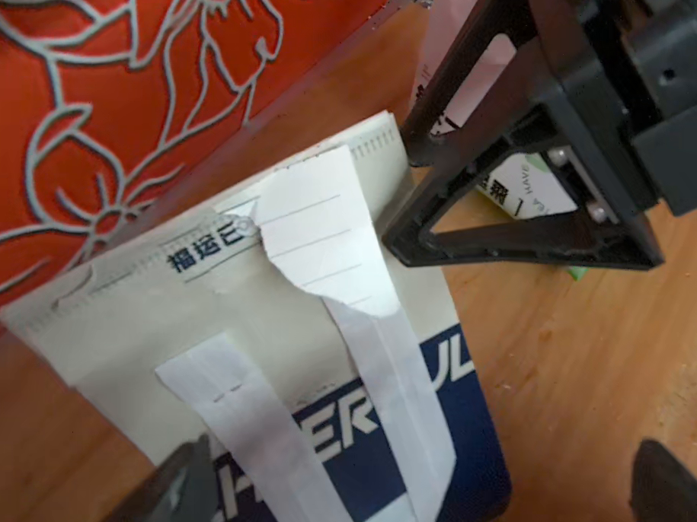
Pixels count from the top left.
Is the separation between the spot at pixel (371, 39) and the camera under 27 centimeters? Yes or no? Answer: No
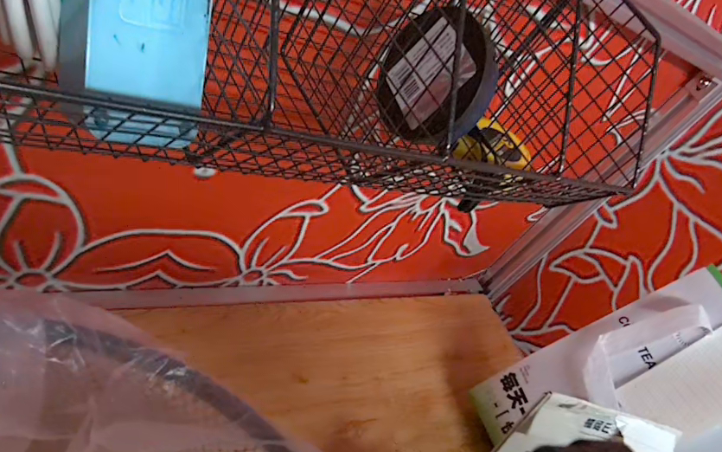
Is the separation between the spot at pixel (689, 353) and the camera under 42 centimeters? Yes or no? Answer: No
